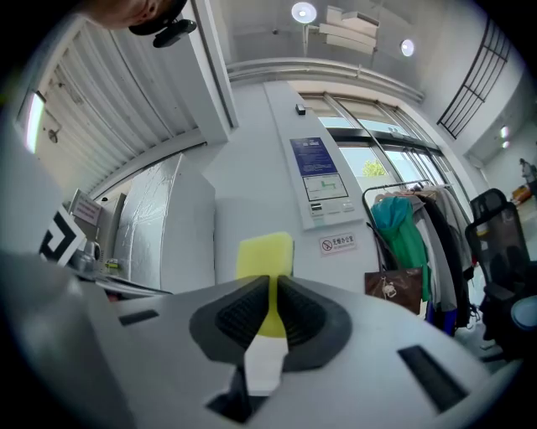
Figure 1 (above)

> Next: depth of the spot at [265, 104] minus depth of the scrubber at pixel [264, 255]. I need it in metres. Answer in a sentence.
The difference in camera distance, the spot at [265, 104] minus the scrubber at pixel [264, 255], is 1.424 metres.
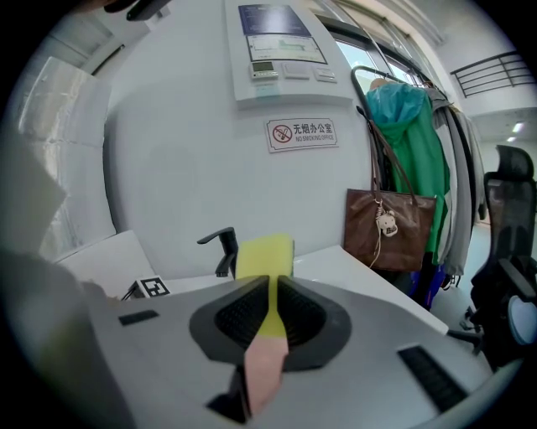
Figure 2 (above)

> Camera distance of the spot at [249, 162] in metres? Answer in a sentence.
Relative to the camera, the spot at [249, 162] sits at a depth of 0.383 metres.
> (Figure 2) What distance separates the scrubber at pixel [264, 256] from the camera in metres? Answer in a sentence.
The camera is separated from the scrubber at pixel [264, 256] by 0.122 metres.
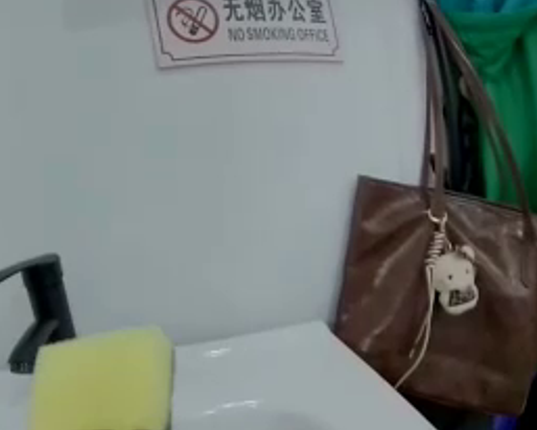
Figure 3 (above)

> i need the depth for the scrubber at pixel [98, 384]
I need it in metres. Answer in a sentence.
The estimated depth of the scrubber at pixel [98, 384] from the camera is 0.097 metres.
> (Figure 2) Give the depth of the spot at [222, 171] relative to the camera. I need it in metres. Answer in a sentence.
The camera is separated from the spot at [222, 171] by 0.377 metres.
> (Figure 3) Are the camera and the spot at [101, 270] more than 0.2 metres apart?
yes
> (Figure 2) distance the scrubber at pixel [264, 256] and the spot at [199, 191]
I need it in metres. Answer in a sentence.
A straight line from the scrubber at pixel [264, 256] to the spot at [199, 191] would be 0.360 metres long.
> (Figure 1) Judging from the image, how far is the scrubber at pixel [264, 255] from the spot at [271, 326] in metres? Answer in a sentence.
The straight-line distance between the scrubber at pixel [264, 255] and the spot at [271, 326] is 0.073 metres.
